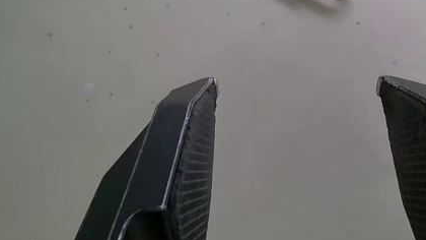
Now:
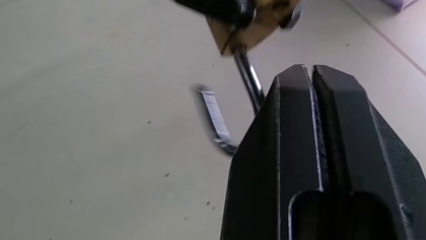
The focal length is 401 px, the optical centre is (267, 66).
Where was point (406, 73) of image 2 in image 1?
out of view
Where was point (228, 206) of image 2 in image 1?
on the gripper
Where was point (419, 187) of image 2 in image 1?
on the gripper
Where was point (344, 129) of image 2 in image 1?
on the gripper
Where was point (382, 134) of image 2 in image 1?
on the gripper
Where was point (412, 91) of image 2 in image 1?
out of view
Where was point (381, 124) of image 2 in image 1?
on the gripper
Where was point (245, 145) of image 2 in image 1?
on the gripper
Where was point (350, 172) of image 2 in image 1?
on the gripper
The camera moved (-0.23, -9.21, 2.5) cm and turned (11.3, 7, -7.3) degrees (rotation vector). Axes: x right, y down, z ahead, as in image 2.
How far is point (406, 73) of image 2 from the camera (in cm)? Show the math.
In image 1: out of view, so can't triangulate
Estimated depth ≈ 31.1 cm
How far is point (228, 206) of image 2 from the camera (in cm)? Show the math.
In image 1: it moves with the camera, so can't triangulate
Estimated depth ≈ 6.3 cm
